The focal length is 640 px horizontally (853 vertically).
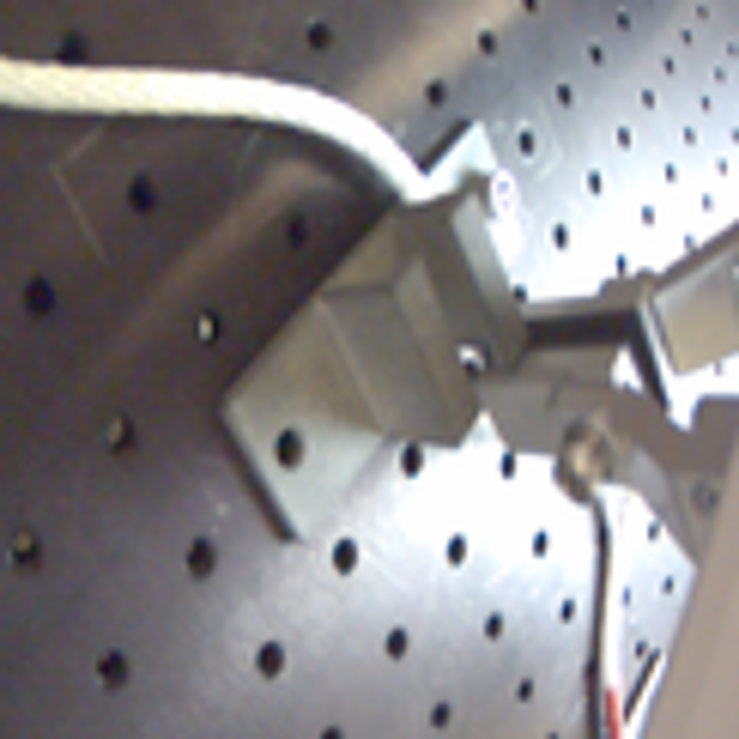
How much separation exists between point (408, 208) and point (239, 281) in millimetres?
39

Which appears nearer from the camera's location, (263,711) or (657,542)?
(263,711)

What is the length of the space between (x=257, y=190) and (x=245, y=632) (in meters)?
0.07

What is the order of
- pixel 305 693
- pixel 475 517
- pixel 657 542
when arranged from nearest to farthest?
pixel 305 693 < pixel 475 517 < pixel 657 542

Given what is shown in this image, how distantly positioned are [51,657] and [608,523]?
17.0 cm

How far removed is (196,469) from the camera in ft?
0.39

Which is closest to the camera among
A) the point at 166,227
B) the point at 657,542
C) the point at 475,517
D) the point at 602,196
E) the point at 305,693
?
the point at 166,227

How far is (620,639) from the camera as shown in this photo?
8.26 inches

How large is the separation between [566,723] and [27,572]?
0.551 feet

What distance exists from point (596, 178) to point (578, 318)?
0.09 meters

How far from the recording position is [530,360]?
12.6 centimetres

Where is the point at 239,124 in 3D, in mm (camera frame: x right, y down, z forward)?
(-26, -37, 122)

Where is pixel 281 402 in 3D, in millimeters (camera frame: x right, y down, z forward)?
(-17, 5, 126)

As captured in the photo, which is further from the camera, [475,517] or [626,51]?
[626,51]

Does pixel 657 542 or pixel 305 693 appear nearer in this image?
pixel 305 693

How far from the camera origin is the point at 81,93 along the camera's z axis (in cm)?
9.9

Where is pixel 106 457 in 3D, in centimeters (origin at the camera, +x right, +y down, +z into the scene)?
(-4.8, 1.2, 10.9)

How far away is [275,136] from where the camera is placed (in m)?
0.13

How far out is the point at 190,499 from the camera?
4.67 inches

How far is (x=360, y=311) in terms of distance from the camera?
0.401ft

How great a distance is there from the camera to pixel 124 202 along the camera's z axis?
109mm

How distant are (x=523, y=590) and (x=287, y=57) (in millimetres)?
125

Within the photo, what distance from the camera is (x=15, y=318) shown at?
0.10m
